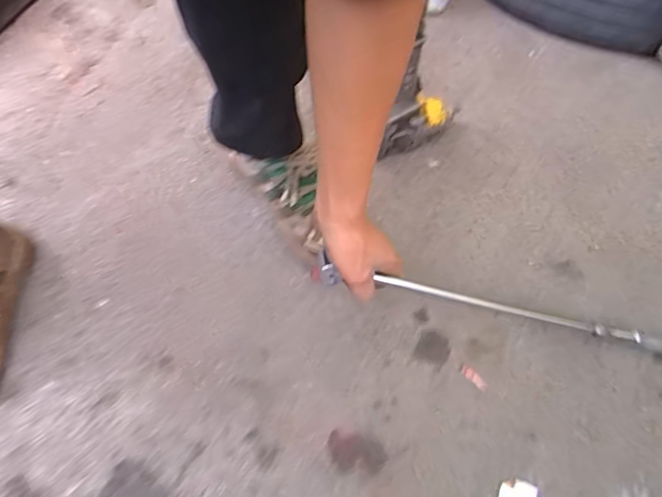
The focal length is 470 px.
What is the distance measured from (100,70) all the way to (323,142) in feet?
2.361

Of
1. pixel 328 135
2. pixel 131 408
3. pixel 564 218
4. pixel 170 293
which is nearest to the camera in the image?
pixel 328 135

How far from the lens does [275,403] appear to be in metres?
0.520

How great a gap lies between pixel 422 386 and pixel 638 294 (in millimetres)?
348

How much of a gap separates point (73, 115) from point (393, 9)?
72.5 cm

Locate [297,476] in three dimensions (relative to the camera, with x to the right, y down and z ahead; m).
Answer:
(-0.034, 0.232, 0.476)

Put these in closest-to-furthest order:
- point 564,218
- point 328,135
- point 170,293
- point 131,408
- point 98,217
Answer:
point 328,135 → point 131,408 → point 170,293 → point 98,217 → point 564,218

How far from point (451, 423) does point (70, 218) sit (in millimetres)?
577

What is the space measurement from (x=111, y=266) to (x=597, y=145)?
0.834 metres

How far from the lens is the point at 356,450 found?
494 millimetres

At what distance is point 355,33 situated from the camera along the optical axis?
30.2 centimetres

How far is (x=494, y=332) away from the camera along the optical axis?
0.598 meters

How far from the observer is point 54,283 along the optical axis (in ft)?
1.969

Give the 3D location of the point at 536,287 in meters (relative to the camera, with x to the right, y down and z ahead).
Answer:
(0.279, 0.054, 0.650)

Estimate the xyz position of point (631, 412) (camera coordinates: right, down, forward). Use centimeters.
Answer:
(34.1, 18.7, 55.0)

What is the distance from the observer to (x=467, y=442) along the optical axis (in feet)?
1.662

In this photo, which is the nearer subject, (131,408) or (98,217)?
(131,408)

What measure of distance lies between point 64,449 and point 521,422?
490 millimetres

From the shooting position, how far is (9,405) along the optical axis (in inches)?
19.56

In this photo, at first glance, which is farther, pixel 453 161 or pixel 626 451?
pixel 453 161

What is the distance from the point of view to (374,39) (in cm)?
29.8

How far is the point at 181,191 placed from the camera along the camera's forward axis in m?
0.692

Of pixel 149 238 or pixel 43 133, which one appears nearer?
pixel 149 238
